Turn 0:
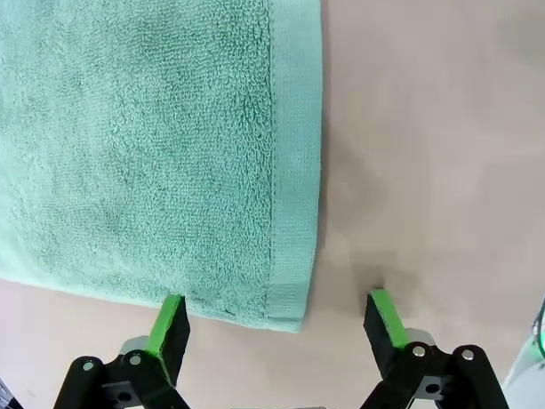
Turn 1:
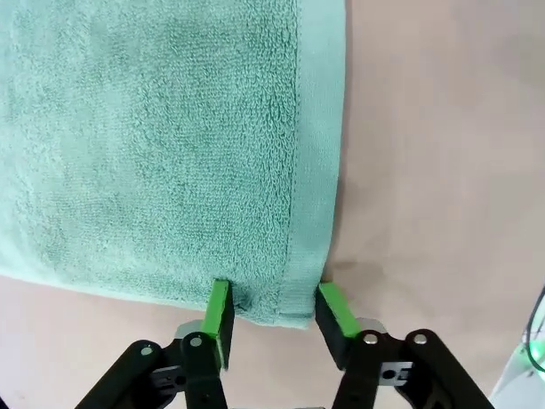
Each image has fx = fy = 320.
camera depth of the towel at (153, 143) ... 13.7 cm
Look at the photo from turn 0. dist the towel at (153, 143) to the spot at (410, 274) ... 12.8 cm
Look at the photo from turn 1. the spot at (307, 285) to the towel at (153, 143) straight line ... 9.7 cm
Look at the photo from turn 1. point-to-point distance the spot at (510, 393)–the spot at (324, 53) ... 47.8 cm
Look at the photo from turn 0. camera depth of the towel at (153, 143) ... 13.2 cm
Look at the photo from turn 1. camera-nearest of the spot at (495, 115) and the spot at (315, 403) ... the spot at (495, 115)
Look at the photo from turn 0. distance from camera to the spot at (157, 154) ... 13.5 cm
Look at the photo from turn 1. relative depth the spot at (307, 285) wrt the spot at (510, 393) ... -15.0 cm
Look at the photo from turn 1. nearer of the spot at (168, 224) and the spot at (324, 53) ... the spot at (324, 53)
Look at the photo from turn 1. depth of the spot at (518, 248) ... 12.9 cm
